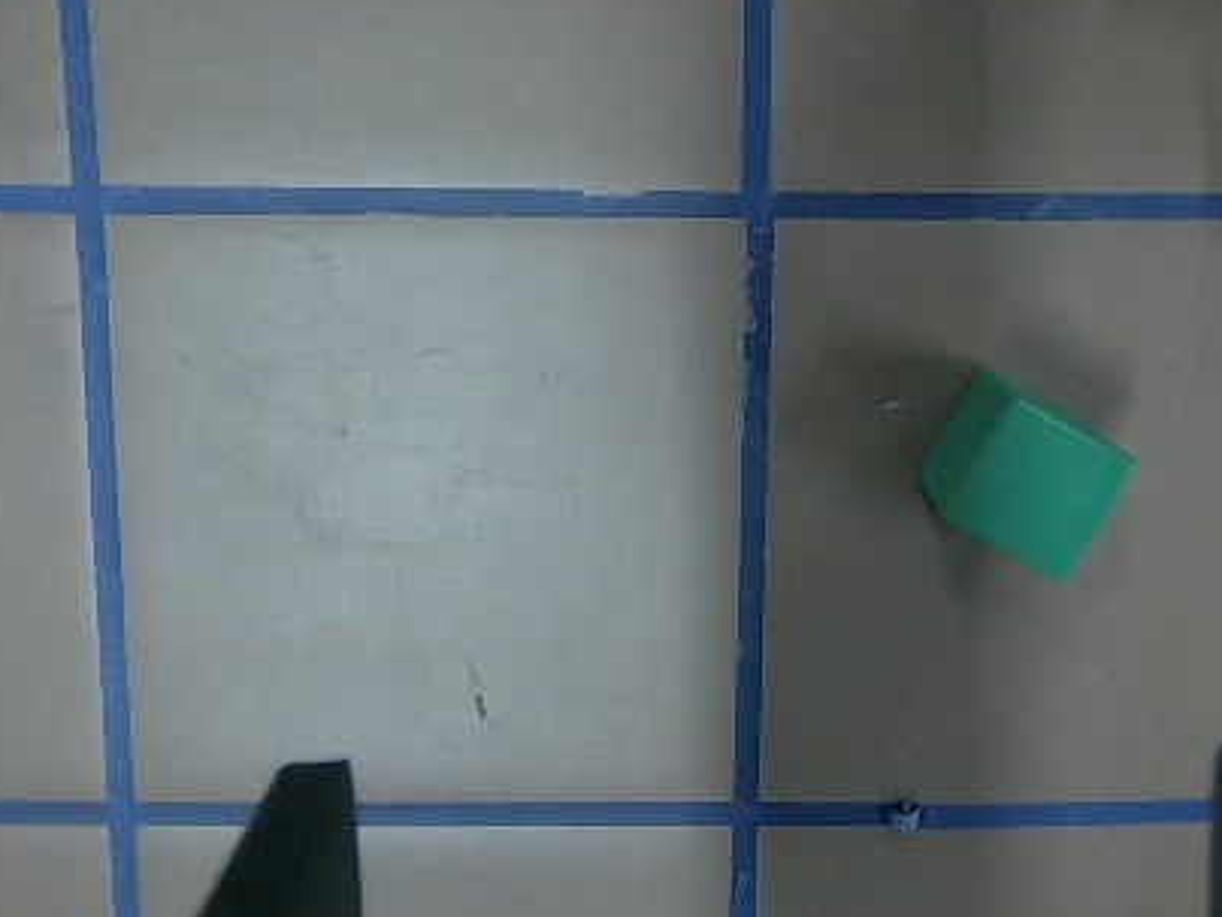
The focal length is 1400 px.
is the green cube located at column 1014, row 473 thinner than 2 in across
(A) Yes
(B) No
B
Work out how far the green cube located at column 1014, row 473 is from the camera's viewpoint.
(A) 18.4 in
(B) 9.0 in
A
